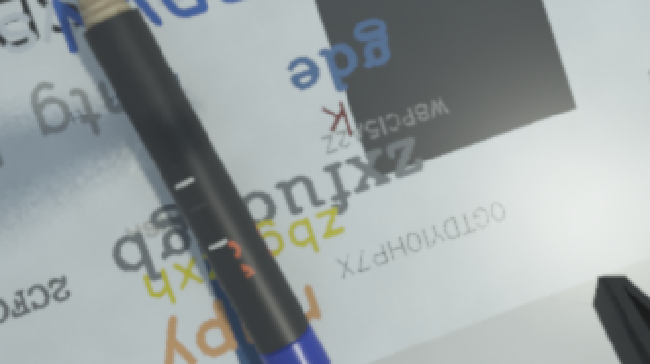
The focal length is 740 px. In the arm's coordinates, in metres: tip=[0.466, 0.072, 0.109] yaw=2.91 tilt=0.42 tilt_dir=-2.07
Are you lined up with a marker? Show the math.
Marker: at (196, 179)
Spot straight below the gripper: (263, 192)
Offset right in the picture: about -0.019 m
Offset up in the picture: about 0.006 m
Picture right, in the arm's axes = (cos(yaw), sin(yaw)) = (cos(2.91), sin(2.91)) = (-0.973, 0.230)
Picture up, in the arm's axes = (-sin(yaw), cos(yaw)) = (-0.230, -0.973)
Move = offset right * picture right + offset up * picture up = -0.019 * (-0.973, 0.230) + 0.006 * (-0.230, -0.973) = (0.017, -0.010) m
Target = tip + move = (0.466, 0.072) + (0.017, -0.010) = (0.483, 0.062) m
Distance to move = sqrt(0.017^2 + (-0.010)^2) = 0.01972 m
Lined up (within 0.02 m)? 0.01972 < 0.02, so yes
